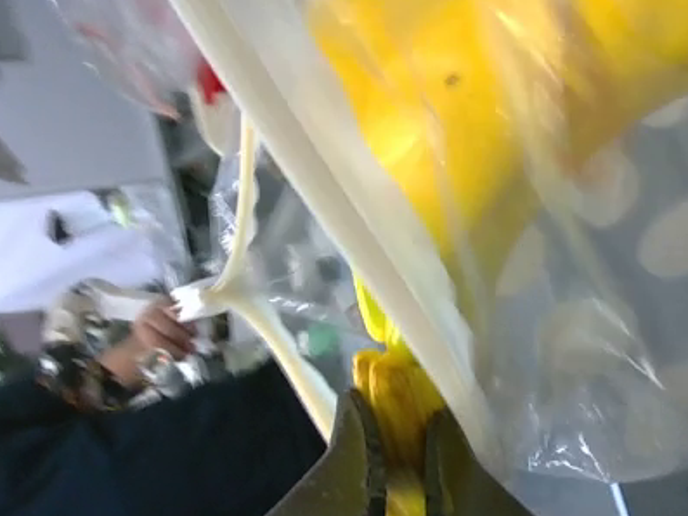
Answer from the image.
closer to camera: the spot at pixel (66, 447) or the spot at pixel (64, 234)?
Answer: the spot at pixel (66, 447)
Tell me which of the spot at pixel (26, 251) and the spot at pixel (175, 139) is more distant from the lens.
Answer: the spot at pixel (26, 251)
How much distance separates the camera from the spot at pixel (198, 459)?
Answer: 3.3 ft
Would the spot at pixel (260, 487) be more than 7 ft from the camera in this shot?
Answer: no
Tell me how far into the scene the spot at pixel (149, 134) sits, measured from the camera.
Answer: 7.3 ft
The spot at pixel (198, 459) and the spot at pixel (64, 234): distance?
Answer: 7.7 ft
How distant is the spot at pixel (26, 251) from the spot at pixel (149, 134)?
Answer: 4.3 ft
